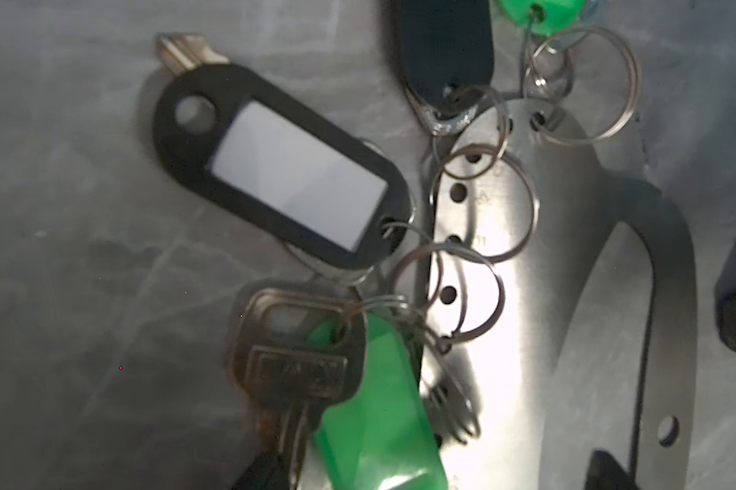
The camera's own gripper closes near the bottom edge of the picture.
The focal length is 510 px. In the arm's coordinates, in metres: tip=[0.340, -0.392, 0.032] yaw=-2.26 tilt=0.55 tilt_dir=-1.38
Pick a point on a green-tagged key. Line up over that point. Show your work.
Green-tagged key: at (379, 439)
Where the gripper would land: (410, 454)
Offset right in the image ~ -0.006 m
Offset up in the image ~ 0.004 m
Image right, in the arm's axes = (cos(yaw), sin(yaw)) = (cos(-2.26), sin(-2.26)) = (-0.636, -0.772)
Image up, in the arm's axes = (-sin(yaw), cos(yaw)) = (0.772, -0.636)
Move = offset right * image right + offset up * image up = -0.006 * (-0.636, -0.772) + 0.004 * (0.772, -0.636) = (0.007, 0.002) m
Target = tip + move = (0.340, -0.392) + (0.007, 0.002) = (0.347, -0.390) m
Distance to move = sqrt(0.007**2 + 0.002**2) = 0.007 m
Lined up before moving (within 0.02 m)? 0.007 < 0.02, so yes
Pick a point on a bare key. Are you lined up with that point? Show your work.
Bare key: at (291, 366)
Where the gripper would land: (410, 454)
Offset right in the image ~ -0.022 m
Offset up in the image ~ 0.019 m
Image right, in the arm's axes = (cos(yaw), sin(yaw)) = (cos(-2.26), sin(-2.26)) = (-0.636, -0.772)
Image up, in the arm's axes = (-sin(yaw), cos(yaw)) = (0.772, -0.636)
Move = offset right * image right + offset up * image up = -0.022 * (-0.636, -0.772) + 0.019 * (0.772, -0.636) = (0.029, 0.005) m
Target = tip + move = (0.340, -0.392) + (0.029, 0.005) = (0.369, -0.387) m
Distance to move = sqrt(0.029**2 + 0.005**2) = 0.029 m
Lined up (within 0.02 m)? 0.029 >= 0.02, so no
